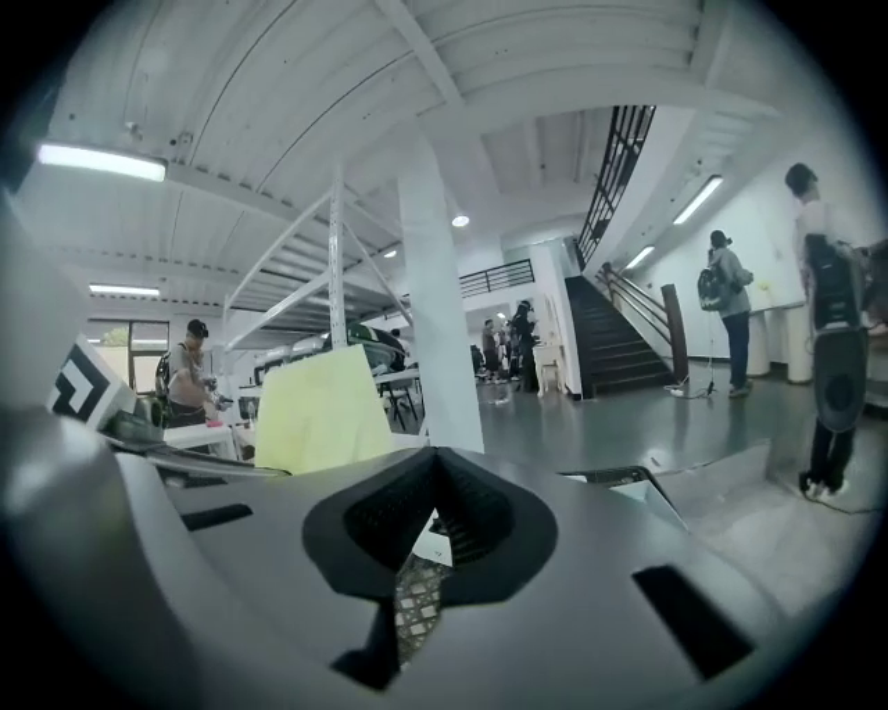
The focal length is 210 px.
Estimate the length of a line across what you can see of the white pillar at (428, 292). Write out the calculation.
True size: about 27.7 cm
Endpoints: (409, 295), (459, 288)
Size in the image = sqrt((459 - 409)^2 + (295 - 288)^2) = 50 px
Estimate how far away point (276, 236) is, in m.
2.002
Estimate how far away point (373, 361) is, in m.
0.898
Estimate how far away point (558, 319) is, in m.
2.839
